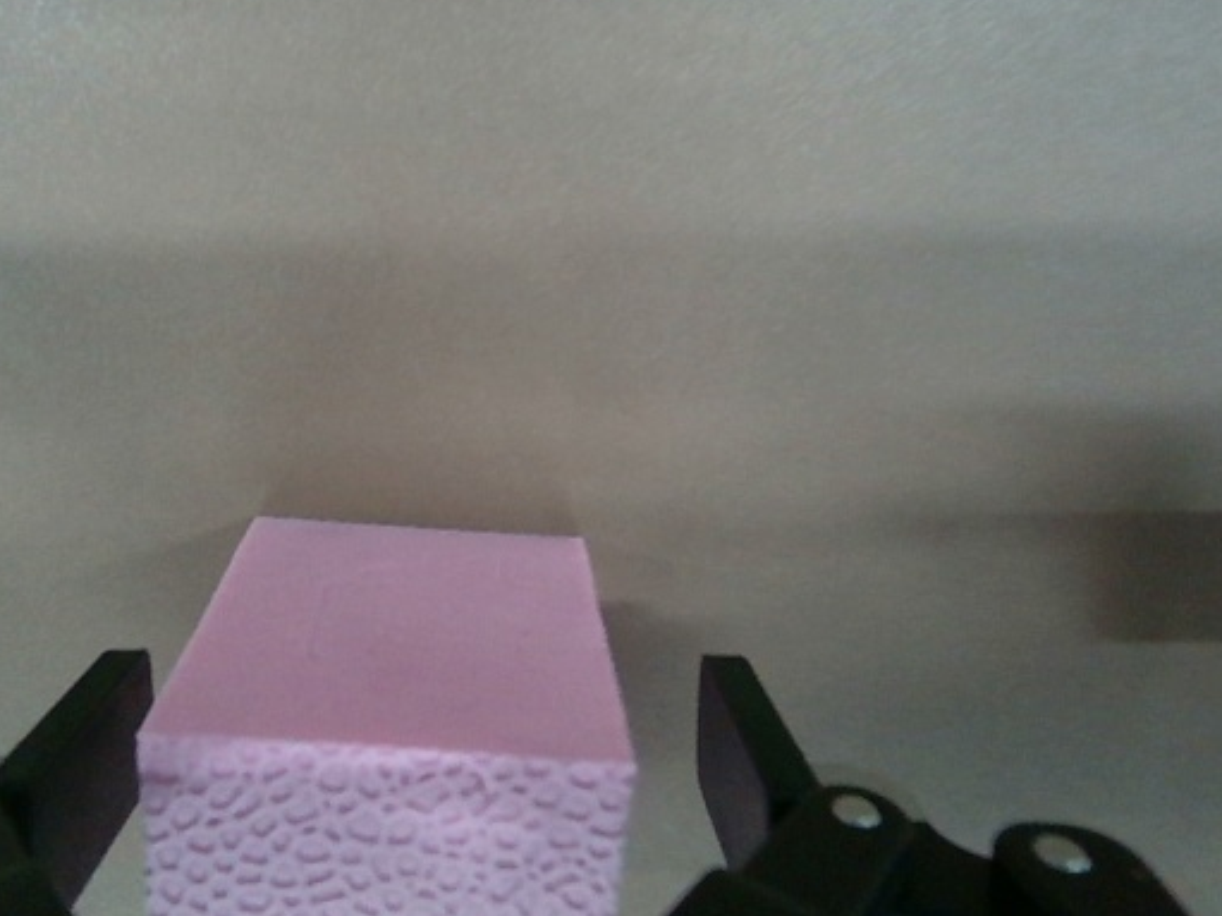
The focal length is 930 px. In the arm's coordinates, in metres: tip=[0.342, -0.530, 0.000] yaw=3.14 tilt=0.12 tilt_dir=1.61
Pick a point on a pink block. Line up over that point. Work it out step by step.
Pink block: at (390, 680)
Spot straight below the gripper: (428, 677)
Error right in the picture ≈ -0.001 m
Error up in the picture ≈ 0.029 m
Picture right, in the arm's axes = (cos(yaw), sin(yaw)) = (cos(3.14), sin(3.14)) = (-1.000, 0.002)
Picture up, in the arm's axes = (-sin(yaw), cos(yaw)) = (-0.002, -1.000)
Move = error right × picture right + error up × picture up = -0.001 × (-1.000, 0.002) + 0.029 × (-0.002, -1.000) = (0.001, -0.029) m
Target = tip + move = (0.342, -0.530) + (0.001, -0.029) = (0.343, -0.559) m
Distance to move = √(0.001² + (-0.029)²) = 0.029 m
Lined up to begin with (within 0.02 m)? 0.029 ≥ 0.02, so no
